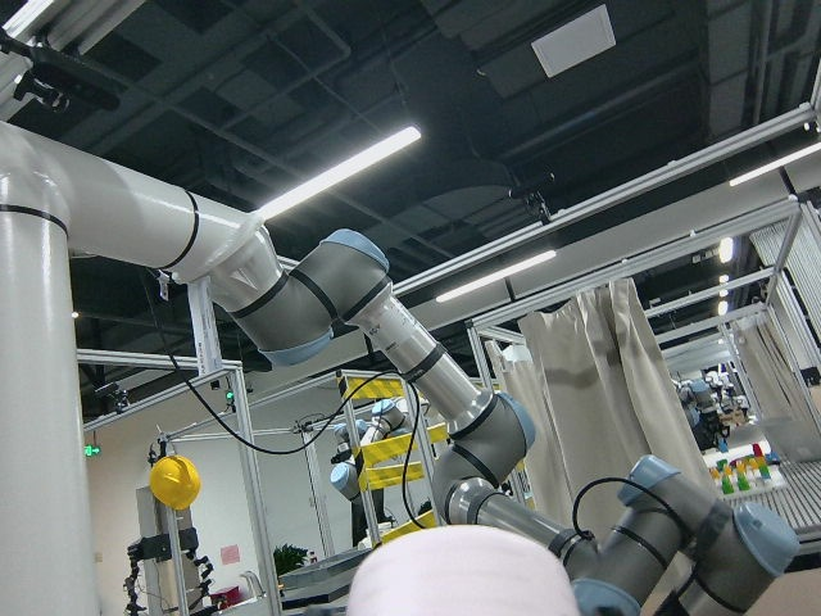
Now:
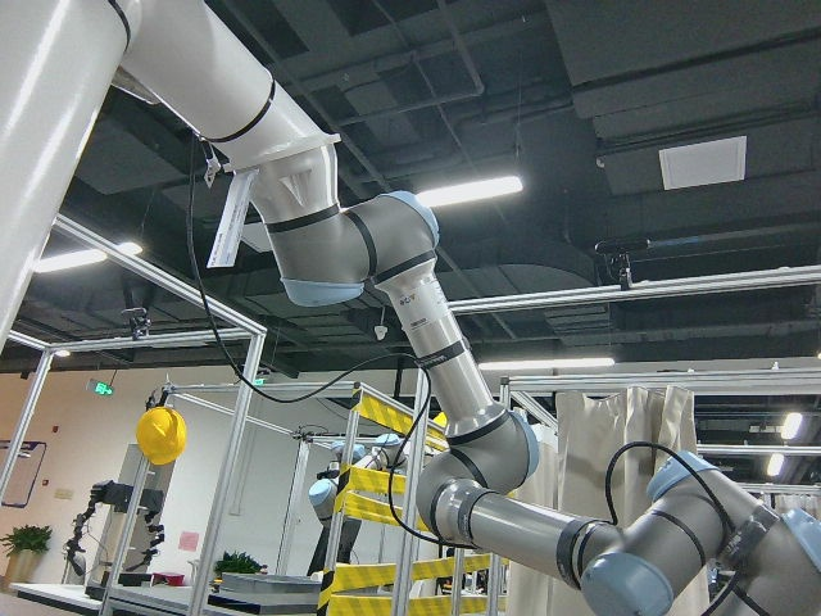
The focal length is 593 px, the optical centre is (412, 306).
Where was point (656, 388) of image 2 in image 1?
[599, 286]
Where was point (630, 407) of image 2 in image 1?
[584, 311]
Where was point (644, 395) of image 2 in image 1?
[592, 297]
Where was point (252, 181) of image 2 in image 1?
[207, 288]
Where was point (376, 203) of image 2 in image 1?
[317, 253]
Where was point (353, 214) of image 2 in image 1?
[298, 273]
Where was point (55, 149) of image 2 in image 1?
[60, 365]
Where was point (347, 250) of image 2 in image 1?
[304, 308]
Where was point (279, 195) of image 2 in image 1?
[234, 289]
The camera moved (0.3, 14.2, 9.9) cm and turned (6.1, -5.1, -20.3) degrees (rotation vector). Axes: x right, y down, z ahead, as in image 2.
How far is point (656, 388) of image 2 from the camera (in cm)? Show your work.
Match in image 1: (599, 286)
Lens distortion: small
Without the rotation = (599, 286) rotated by (-6.1, 5.1, 20.3) degrees = (643, 427)
Shift in y = 427 − 388 = 39 px
Pixels from centre = 427 − 306 = 121 px
Depth = (focal length × move down − pixels from centre × move ahead) / shift = (593 × 14.2 − 121 × 9.9) / 39 = (8420.6 − 1197.9) / 39 = 7222.7 / 39 = 185.2 cm
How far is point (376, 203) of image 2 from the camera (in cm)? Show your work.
Match in image 1: (317, 253)
Lens distortion: small
Without the rotation = (317, 253) rotated by (-6.1, 5.1, 20.3) degrees = (383, 295)
Shift in y = 295 − 203 = 92 px
Pixels from centre = 295 − 306 = -11 px
Depth = (focal length × move down − pixels from centre × move ahead) / shift = (593 × 14.2 − (-11) × 9.9) / 92 = (8420.6 − (-108.9)) / 92 = 8529.5 / 92 = 92.7 cm
